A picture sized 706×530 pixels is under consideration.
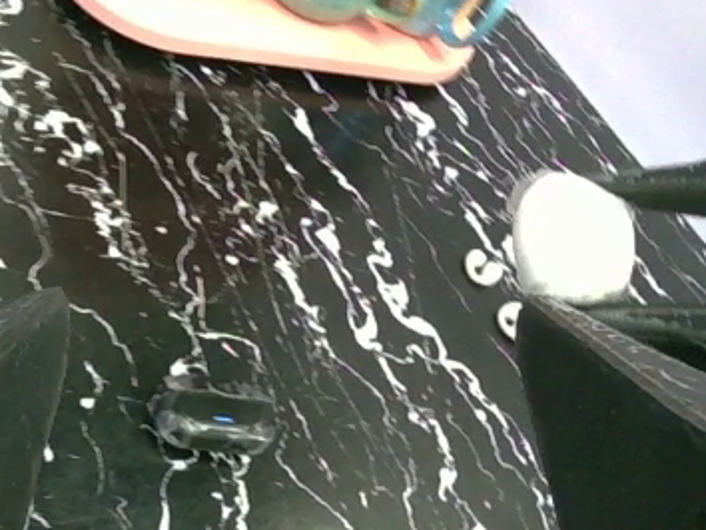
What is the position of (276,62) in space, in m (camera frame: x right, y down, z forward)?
(-0.061, -0.160, 0.603)

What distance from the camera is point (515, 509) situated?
1.643 feet

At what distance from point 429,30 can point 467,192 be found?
0.502 ft

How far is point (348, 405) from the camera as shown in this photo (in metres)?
0.481

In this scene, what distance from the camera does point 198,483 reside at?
409 mm

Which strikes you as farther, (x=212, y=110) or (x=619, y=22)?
(x=619, y=22)

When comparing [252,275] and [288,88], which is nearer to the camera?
[252,275]

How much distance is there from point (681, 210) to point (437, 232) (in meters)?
0.340

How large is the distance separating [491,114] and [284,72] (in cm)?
21.8

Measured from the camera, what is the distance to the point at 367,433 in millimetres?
477

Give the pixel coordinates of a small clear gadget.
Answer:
(212, 421)

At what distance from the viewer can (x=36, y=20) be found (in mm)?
528

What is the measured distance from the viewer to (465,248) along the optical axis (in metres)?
0.613

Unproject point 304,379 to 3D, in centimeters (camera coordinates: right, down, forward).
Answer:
(-3.0, 6.9, 47.6)

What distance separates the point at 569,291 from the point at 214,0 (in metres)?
0.437

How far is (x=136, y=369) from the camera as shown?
426 millimetres

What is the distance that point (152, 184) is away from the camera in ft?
1.641

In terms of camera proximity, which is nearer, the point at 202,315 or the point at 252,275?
the point at 202,315
